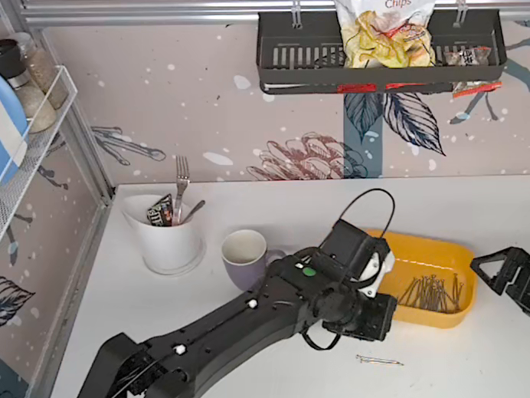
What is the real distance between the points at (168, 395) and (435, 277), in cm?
69.9
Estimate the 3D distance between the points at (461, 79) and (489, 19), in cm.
13.2
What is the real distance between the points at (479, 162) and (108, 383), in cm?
96.0
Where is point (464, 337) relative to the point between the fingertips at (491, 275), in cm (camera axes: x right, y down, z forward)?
-0.5, 12.5, 16.3
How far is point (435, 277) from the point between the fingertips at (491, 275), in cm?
24.2
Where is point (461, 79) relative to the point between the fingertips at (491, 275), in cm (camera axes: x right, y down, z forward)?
-3.0, -31.4, 7.1
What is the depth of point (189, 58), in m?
1.060
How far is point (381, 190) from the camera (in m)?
0.743
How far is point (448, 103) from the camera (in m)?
1.158
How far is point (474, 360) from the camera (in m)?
0.971
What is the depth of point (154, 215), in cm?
106.0
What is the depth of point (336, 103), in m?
1.148
